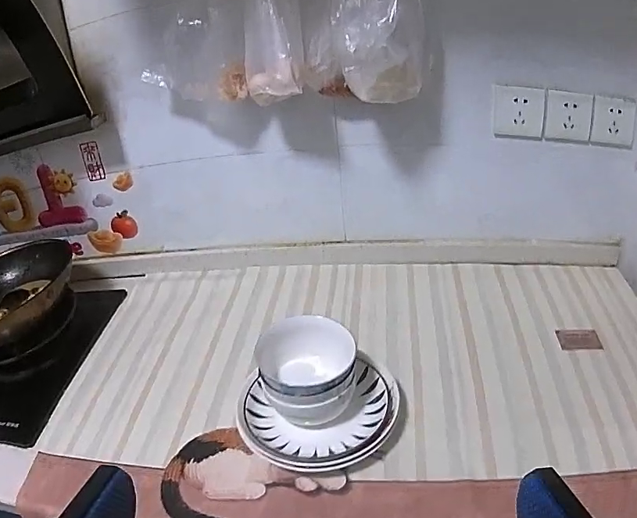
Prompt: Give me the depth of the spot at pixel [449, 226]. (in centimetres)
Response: Roughly 87.8 cm from the viewpoint.

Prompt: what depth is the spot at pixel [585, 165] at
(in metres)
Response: The camera is 0.771 m from the spot at pixel [585, 165].

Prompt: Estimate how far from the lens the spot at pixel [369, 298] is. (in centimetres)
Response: Approximately 82.8 cm.

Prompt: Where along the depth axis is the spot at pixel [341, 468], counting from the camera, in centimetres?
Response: 50.8 cm or so.

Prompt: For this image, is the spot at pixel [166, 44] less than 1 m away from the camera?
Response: yes

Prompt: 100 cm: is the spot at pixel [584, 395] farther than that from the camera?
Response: no

